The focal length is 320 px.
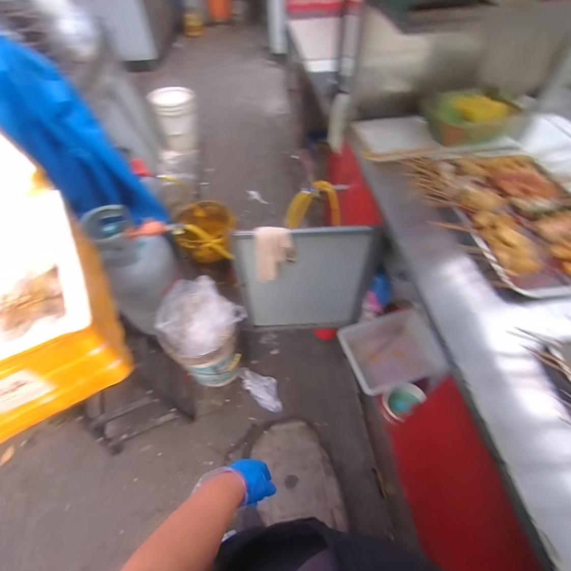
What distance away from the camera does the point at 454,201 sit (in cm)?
91.1

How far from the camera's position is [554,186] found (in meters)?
0.917

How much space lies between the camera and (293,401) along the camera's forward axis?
1356 millimetres

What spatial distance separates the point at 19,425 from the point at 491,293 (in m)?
1.083

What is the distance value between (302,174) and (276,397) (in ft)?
5.494

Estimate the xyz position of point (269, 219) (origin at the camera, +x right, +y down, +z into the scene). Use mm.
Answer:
(-111, -459, 2198)

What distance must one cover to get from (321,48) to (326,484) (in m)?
2.273

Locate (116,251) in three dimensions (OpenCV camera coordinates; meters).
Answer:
(-0.609, -0.122, 1.148)

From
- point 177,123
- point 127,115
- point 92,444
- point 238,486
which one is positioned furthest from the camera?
point 177,123

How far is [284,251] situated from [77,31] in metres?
1.965

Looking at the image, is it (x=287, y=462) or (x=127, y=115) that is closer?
(x=287, y=462)

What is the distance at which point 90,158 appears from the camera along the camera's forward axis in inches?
44.98

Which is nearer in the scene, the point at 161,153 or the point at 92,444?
the point at 92,444

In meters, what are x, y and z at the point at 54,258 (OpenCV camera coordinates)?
(-0.516, -0.060, 0.709)

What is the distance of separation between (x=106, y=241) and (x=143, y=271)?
0.543 ft

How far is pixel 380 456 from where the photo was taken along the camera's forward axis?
1264mm

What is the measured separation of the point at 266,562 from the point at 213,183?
2.345 m

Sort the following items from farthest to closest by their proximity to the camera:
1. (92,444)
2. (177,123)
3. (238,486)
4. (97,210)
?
(177,123)
(92,444)
(97,210)
(238,486)

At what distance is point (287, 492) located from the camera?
1.169m

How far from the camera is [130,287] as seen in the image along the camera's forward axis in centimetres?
119.9

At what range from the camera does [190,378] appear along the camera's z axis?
1.398 m

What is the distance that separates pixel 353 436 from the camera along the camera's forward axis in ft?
4.237

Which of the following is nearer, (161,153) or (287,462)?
(287,462)
